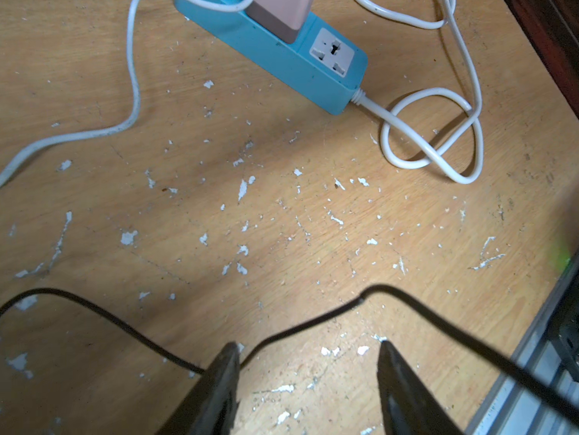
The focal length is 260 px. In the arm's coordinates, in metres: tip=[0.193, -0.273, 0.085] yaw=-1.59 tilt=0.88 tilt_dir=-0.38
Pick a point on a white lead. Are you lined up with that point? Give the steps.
White lead: at (133, 73)
Going straight down, the gripper lands at: (256, 334)
Error right in the picture ≈ -0.092 m
Error up in the picture ≈ 0.148 m
Picture right, in the arm's axes = (cos(yaw), sin(yaw)) = (cos(-1.59), sin(-1.59)) = (-0.019, -1.000)
Picture up, in the arm's axes = (-sin(yaw), cos(yaw)) = (1.000, -0.019)
Move = error right × picture right + error up × picture up = -0.092 × (-0.019, -1.000) + 0.148 × (1.000, -0.019) = (0.150, 0.089) m
Goal = tip + move = (0.193, -0.273) + (0.150, 0.089) = (0.343, -0.184) m
Distance to move = √(0.150² + 0.089²) = 0.174 m
Lined up (within 0.02 m)? 0.174 ≥ 0.02, so no
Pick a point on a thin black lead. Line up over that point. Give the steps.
Thin black lead: at (85, 303)
Going straight down, the gripper lands at: (256, 334)
Error right in the picture ≈ -0.091 m
Error up in the picture ≈ 0.017 m
Picture right, in the arm's axes = (cos(yaw), sin(yaw)) = (cos(-1.59), sin(-1.59)) = (-0.019, -1.000)
Picture up, in the arm's axes = (-sin(yaw), cos(yaw)) = (1.000, -0.019)
Move = error right × picture right + error up × picture up = -0.091 × (-0.019, -1.000) + 0.017 × (1.000, -0.019) = (0.019, 0.091) m
Goal = tip + move = (0.193, -0.273) + (0.019, 0.091) = (0.212, -0.182) m
Distance to move = √(0.019² + 0.091²) = 0.093 m
Lined up already (within 0.02 m)? 0.093 ≥ 0.02, so no
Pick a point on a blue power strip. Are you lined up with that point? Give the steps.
Blue power strip: at (285, 52)
Going straight down, the gripper lands at: (256, 334)
Error right in the picture ≈ 0.005 m
Error up in the picture ≈ 0.187 m
Picture right, in the arm's axes = (cos(yaw), sin(yaw)) = (cos(-1.59), sin(-1.59)) = (-0.019, -1.000)
Picture up, in the arm's axes = (-sin(yaw), cos(yaw)) = (1.000, -0.019)
Move = error right × picture right + error up × picture up = 0.005 × (-0.019, -1.000) + 0.187 × (1.000, -0.019) = (0.187, -0.009) m
Goal = tip + move = (0.193, -0.273) + (0.187, -0.009) = (0.380, -0.282) m
Distance to move = √(0.187² + (-0.009)²) = 0.187 m
Lined up (within 0.02 m)? 0.187 ≥ 0.02, so no
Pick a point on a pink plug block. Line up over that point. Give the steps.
Pink plug block: at (281, 0)
Going straight down, the gripper lands at: (256, 334)
Error right in the picture ≈ -0.008 m (measured parallel to the ground, though from here the point appears right of the landing spot)
Error up in the picture ≈ 0.192 m
Picture right, in the arm's axes = (cos(yaw), sin(yaw)) = (cos(-1.59), sin(-1.59)) = (-0.019, -1.000)
Picture up, in the arm's axes = (-sin(yaw), cos(yaw)) = (1.000, -0.019)
Move = error right × picture right + error up × picture up = -0.008 × (-0.019, -1.000) + 0.192 × (1.000, -0.019) = (0.192, 0.004) m
Goal = tip + move = (0.193, -0.273) + (0.192, 0.004) = (0.385, -0.269) m
Distance to move = √(0.192² + 0.004²) = 0.192 m
Lined up already (within 0.02 m)? 0.192 ≥ 0.02, so no
